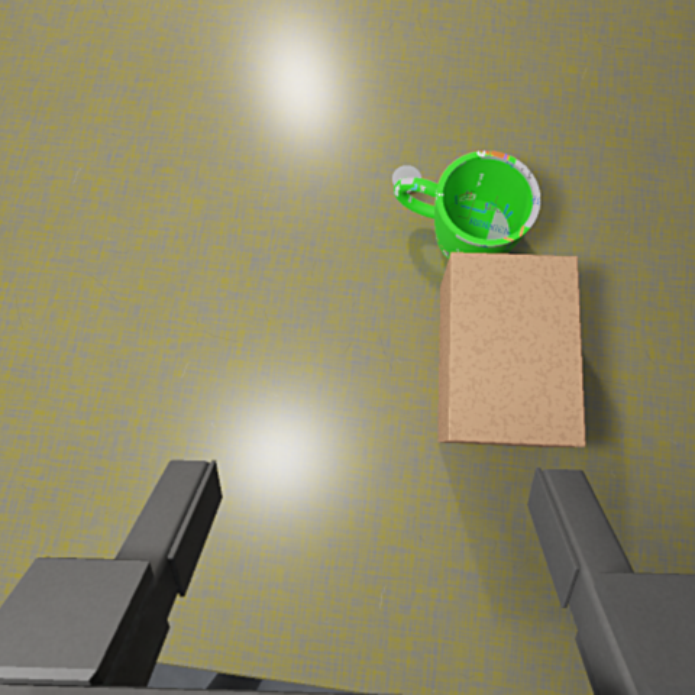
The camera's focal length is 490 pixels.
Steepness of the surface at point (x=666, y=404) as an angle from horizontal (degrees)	0 deg
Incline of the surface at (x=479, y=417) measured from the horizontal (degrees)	0 deg
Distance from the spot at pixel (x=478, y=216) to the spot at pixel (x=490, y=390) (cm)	17.1 cm
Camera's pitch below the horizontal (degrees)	77 deg
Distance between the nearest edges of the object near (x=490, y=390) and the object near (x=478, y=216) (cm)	1.1 cm
